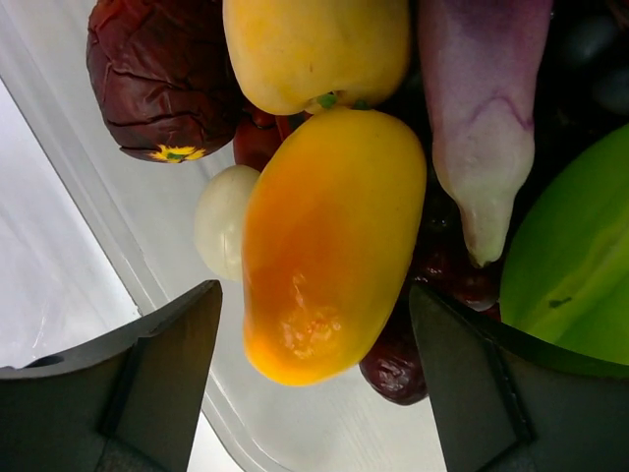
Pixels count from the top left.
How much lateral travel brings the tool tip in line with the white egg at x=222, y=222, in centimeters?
About 4.0 cm left, I think.
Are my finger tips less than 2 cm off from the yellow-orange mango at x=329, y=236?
No.
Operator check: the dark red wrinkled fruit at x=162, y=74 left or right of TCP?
Left.
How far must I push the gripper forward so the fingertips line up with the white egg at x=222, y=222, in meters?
Around 0.034 m to go.
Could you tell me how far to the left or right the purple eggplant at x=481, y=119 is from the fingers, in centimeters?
Best guess: 4.5 cm right.
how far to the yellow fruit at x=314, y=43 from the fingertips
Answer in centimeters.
Looks like 8.5 cm.
